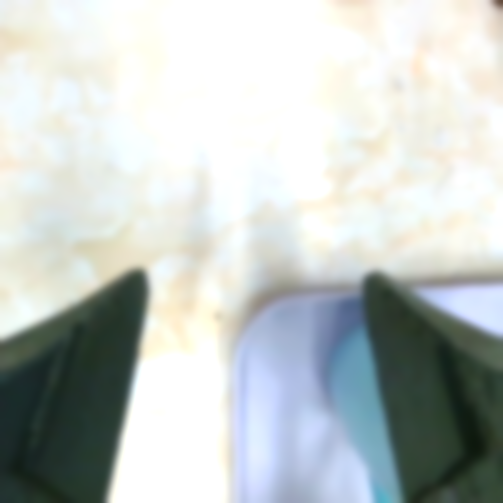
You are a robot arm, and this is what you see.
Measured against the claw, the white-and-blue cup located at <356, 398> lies right.
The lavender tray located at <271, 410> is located 4.6 inches from the end effector's fingertips.
